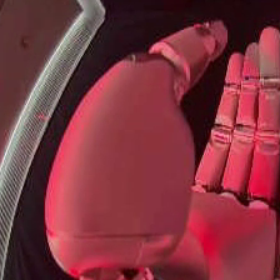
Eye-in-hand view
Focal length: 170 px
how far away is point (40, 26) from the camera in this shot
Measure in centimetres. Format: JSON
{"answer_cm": 129.2}
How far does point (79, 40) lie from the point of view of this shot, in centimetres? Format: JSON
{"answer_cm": 149.9}
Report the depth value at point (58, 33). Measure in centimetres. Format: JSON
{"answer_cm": 141.2}
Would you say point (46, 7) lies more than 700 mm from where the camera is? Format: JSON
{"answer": true}
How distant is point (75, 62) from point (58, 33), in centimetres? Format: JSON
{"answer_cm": 30.1}
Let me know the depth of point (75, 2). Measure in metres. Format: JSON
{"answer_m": 1.485}
